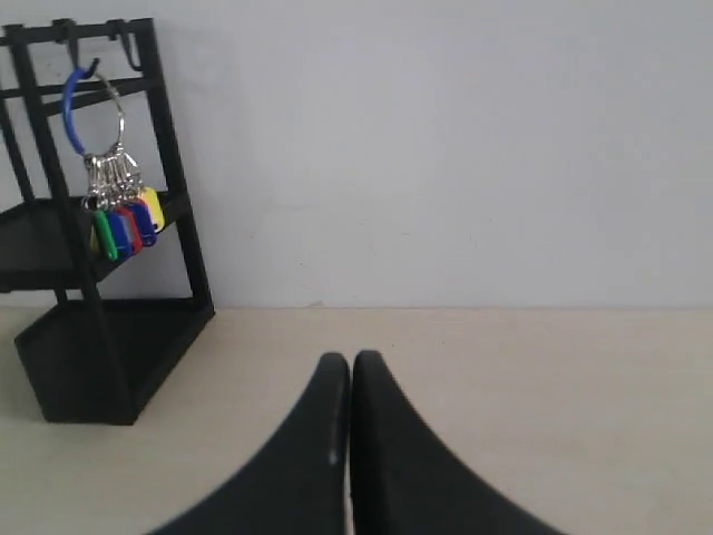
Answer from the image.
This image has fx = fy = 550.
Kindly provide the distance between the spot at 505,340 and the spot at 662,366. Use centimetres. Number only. 15.6
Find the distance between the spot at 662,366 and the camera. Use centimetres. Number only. 55.7
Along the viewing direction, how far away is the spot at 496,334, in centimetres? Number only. 64.5
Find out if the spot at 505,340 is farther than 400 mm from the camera yep
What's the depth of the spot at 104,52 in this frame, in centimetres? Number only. 67.5
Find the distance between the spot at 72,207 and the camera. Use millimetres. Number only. 500
